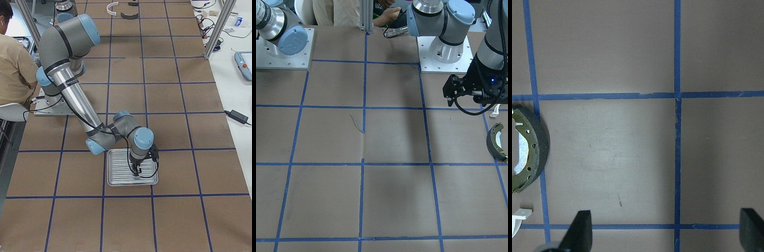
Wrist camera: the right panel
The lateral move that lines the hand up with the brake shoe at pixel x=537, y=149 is 0.190 m left.
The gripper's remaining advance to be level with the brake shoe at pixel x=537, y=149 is 0.236 m.
